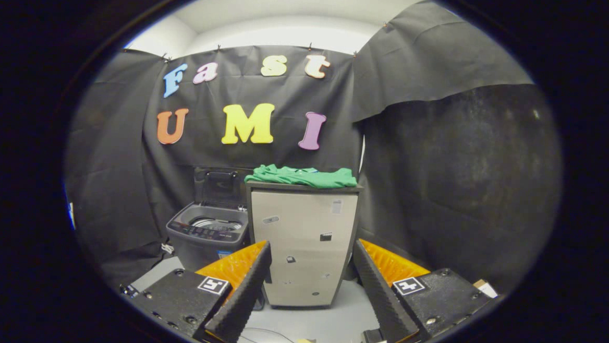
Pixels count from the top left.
Question: How far apart are the folded green garment at pixel [302, 176] and the spot at [354, 162] in real space, point to point?
Answer: 669 millimeters

Question: I'm trying to tell which is farther from the camera, the grey top-loading washing machine at pixel [208, 233] or the spot at [340, 127].
Answer: the spot at [340, 127]

Question: Tell me the distance from the camera to the taller pale cabinet at pixel [303, 248].
Answer: 568 millimeters

Question: Using depth, how far is the grey top-loading washing machine at pixel [208, 233] from the taller pale cabinet at pixel [303, 248]?
Answer: 415 millimeters

Question: Which is the more faraway one, the folded green garment at pixel [302, 176] or the spot at [211, 267]?
Answer: the folded green garment at pixel [302, 176]

